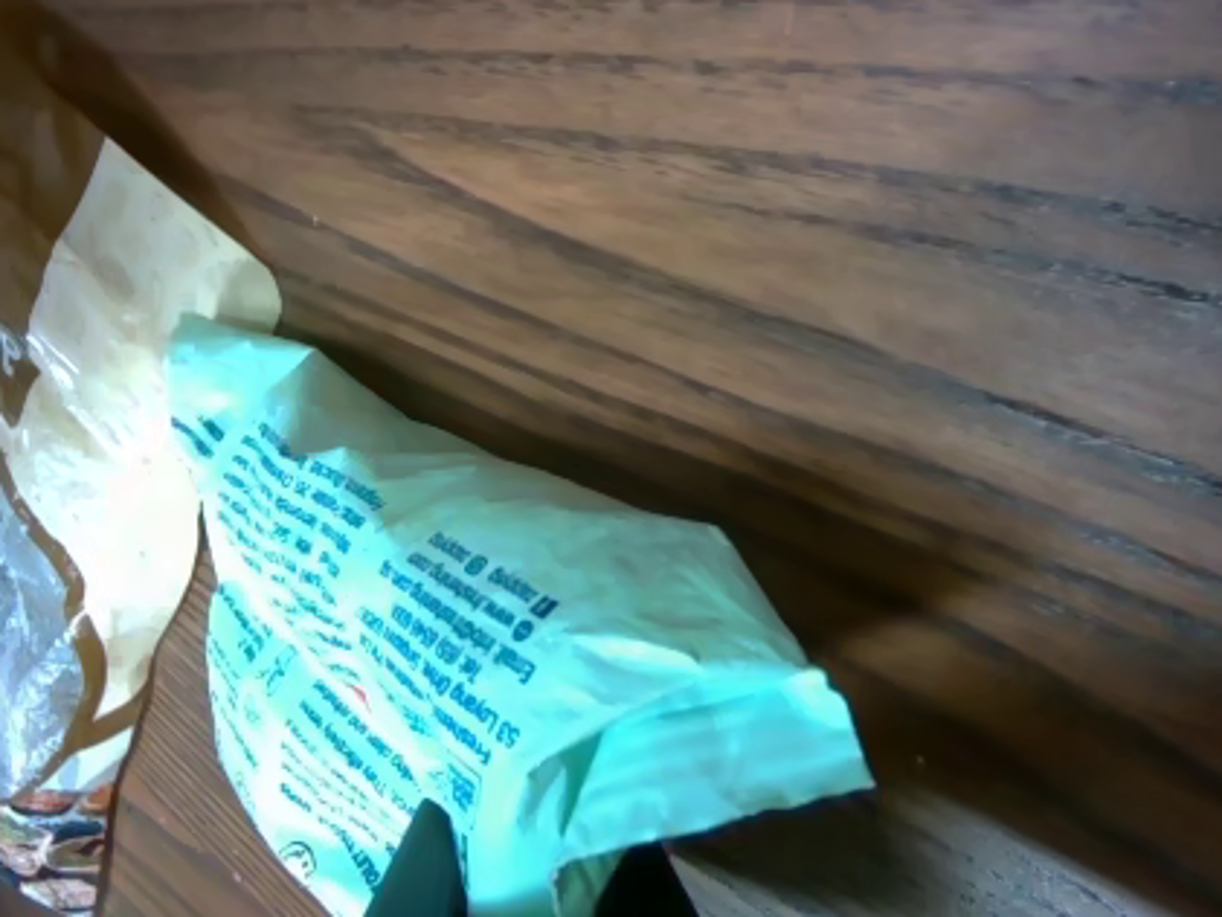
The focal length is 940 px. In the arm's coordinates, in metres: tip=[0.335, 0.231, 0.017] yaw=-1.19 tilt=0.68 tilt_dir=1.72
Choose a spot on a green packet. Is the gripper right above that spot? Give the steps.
Green packet: pixel (500, 645)
Going straight down, the gripper lands at: (694, 745)
Gap right in the picture ≈ -0.001 m
Gap up in the picture ≈ 0.023 m
Picture right, in the arm's axes = (cos(yaw), sin(yaw)) = (cos(-1.19), sin(-1.19)) = (0.372, -0.928)
Picture up, in the arm's axes = (-sin(yaw), cos(yaw)) = (0.928, 0.372)
Move = gap right × picture right + gap up × picture up = -0.001 × (0.372, -0.928) + 0.023 × (0.928, 0.372) = (0.021, 0.009) m
Goal = tip + move = (0.335, 0.231) + (0.021, 0.009) = (0.356, 0.240) m
Distance to move = √(0.021² + 0.009²) = 0.023 m
Lined up (within 0.02 m)? 0.023 ≥ 0.02, so no
